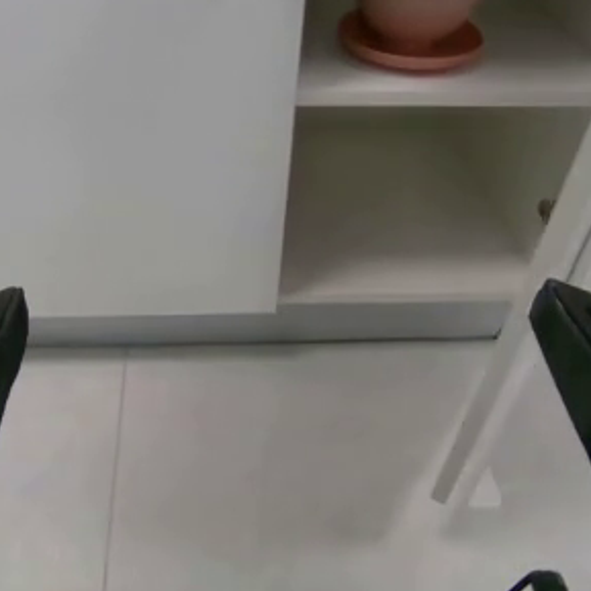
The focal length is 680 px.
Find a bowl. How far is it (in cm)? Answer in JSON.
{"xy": [418, 3], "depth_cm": 73.6}
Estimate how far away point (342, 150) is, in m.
1.145
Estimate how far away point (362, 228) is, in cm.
102.0
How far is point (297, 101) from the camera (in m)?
0.735
